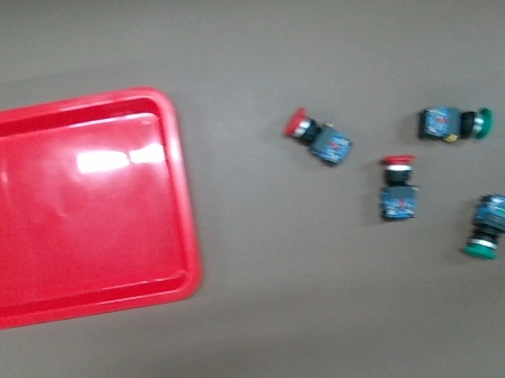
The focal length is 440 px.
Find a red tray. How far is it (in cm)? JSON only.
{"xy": [46, 109], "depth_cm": 53.1}
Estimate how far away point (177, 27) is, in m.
0.548
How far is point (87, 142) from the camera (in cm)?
56.1
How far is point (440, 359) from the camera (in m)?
0.593
